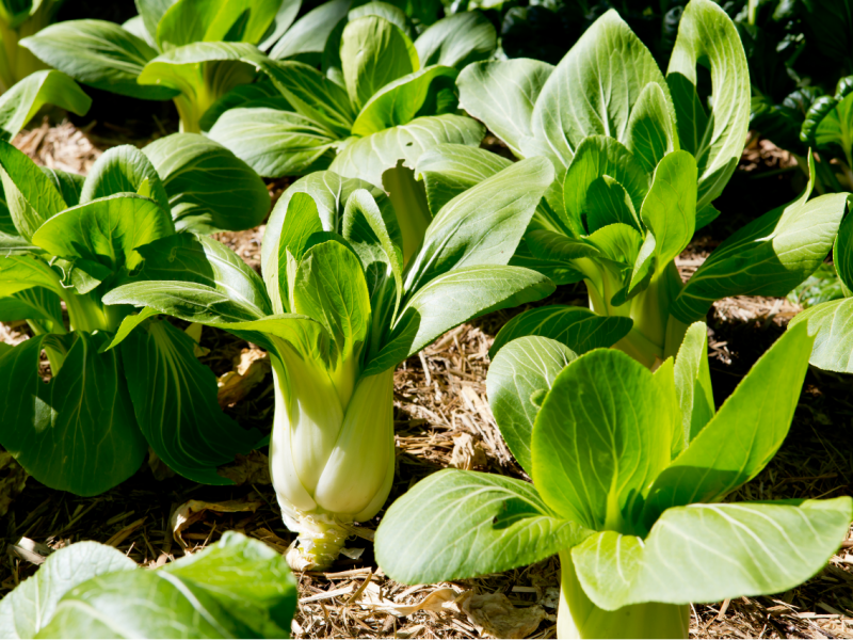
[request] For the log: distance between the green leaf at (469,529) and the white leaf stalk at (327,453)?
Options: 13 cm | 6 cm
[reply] 13 cm
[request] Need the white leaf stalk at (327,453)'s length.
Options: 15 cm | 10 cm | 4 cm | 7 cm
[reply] 10 cm
